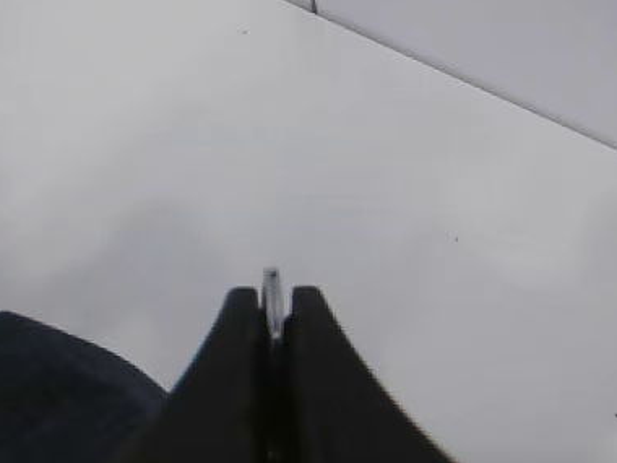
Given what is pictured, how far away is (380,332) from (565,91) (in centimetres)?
16.3

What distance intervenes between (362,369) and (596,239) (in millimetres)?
316

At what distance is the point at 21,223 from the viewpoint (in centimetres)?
42.6

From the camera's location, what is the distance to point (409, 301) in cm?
37.3

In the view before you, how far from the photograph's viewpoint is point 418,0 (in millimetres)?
438

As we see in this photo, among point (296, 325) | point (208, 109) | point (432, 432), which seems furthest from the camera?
point (208, 109)

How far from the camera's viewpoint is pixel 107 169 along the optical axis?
0.443 m

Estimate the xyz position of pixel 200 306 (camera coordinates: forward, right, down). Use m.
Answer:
(0.384, -0.052, 0.036)

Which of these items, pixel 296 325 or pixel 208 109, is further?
pixel 208 109

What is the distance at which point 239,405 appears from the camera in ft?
0.283

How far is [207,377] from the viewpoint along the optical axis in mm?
91

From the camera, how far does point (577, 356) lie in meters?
0.349

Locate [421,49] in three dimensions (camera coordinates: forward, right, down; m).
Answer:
(0.465, 0.066, -0.107)

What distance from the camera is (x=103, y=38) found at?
511 millimetres

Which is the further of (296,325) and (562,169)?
(562,169)

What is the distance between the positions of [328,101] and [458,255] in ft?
0.413

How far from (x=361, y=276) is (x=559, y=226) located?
0.098m

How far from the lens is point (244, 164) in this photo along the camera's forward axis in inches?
17.07

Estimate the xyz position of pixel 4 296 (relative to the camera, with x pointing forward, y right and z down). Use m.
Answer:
(0.398, -0.152, 0.032)

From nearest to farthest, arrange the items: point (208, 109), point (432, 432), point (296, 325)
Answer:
point (296, 325)
point (432, 432)
point (208, 109)

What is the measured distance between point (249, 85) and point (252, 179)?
0.074m

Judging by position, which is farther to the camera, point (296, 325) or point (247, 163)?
point (247, 163)

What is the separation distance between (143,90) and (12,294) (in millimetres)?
150
